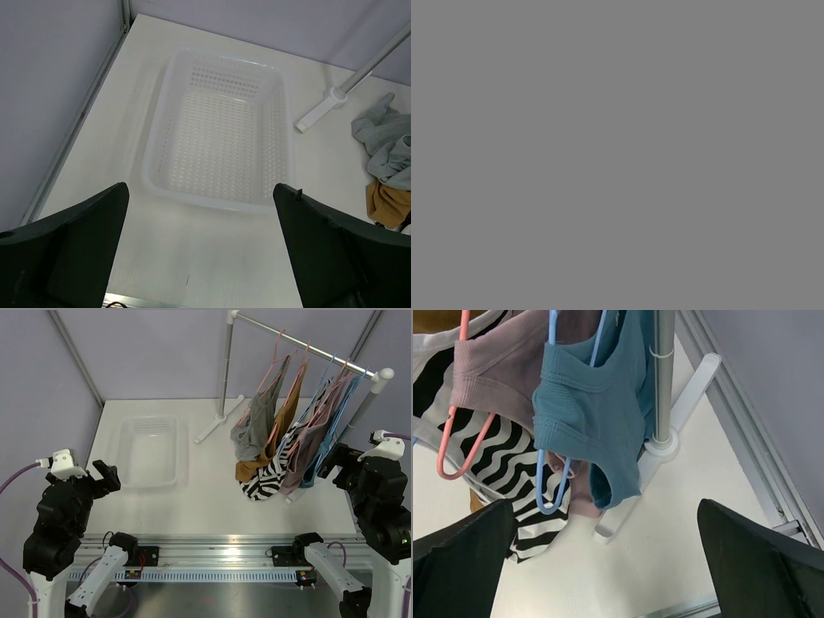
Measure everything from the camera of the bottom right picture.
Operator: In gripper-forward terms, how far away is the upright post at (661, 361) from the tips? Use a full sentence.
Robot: Moving straight along its axis, the tool tip reaches the level of the upright post at (661, 361) after 19.4 centimetres.
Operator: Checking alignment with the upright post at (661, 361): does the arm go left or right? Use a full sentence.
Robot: Relative to my fingers, the upright post at (661, 361) is on my right.
